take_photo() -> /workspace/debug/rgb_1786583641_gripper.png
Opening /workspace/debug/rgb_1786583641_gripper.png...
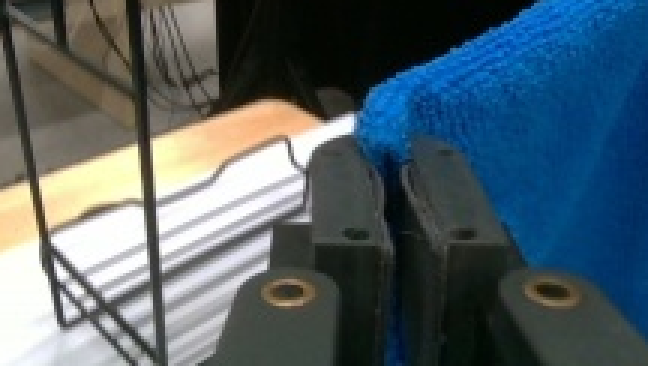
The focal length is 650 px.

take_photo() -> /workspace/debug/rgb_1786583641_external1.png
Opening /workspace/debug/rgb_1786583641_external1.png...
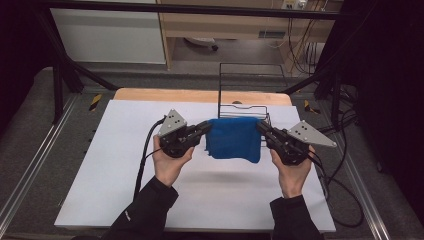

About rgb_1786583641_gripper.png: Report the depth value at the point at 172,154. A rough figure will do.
57 centimeters
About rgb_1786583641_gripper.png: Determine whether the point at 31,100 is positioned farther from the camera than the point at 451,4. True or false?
True
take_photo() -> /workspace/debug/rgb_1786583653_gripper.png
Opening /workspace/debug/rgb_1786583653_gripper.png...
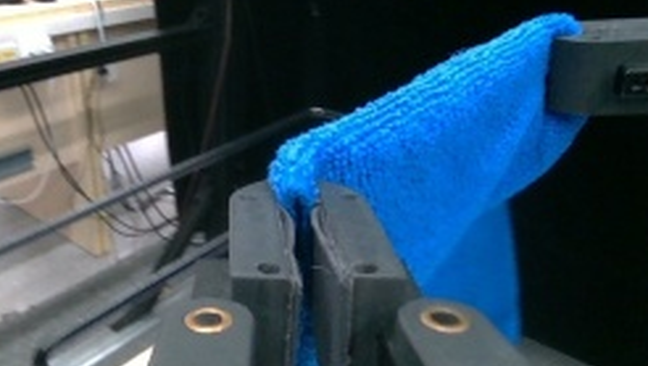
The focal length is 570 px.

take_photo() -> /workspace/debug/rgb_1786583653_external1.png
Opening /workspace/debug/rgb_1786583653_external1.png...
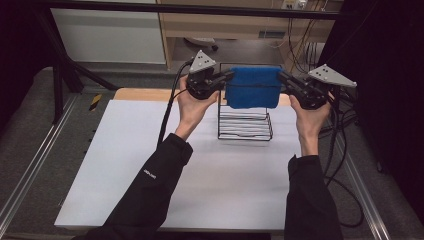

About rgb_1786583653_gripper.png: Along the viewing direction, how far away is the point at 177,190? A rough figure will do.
154 centimeters
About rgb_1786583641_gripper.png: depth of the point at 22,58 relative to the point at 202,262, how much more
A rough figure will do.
159 centimeters
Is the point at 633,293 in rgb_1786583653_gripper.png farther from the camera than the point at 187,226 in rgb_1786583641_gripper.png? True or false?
True
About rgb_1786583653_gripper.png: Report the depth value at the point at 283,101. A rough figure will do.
142 centimeters
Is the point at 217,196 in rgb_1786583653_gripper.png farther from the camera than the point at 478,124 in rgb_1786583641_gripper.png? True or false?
True
